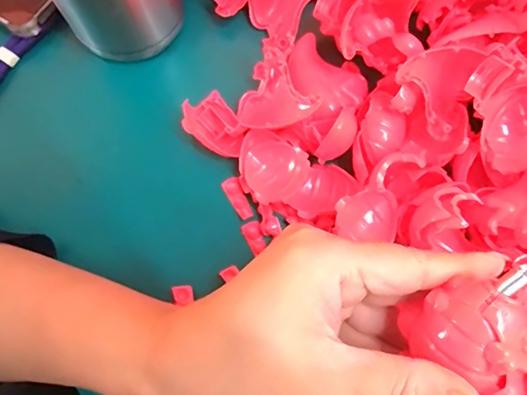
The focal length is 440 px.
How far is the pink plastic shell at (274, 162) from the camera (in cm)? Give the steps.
Edge pixels: (266, 130), (266, 204)
Real span ≈ 4.7 cm
Apparent span = 204 - 130 = 74 px
Depth = focal length * real span / apparent span = 440 * 4.7 / 74 = 27.9 cm
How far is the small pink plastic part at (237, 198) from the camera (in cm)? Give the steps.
Edge pixels: (228, 178), (245, 220)
Real span ≈ 2.9 cm
Apparent span = sqrt((245 - 228)^2 + (220 - 178)^2) = 45 px
Depth = focal length * real span / apparent span = 440 * 2.9 / 45 = 28.4 cm
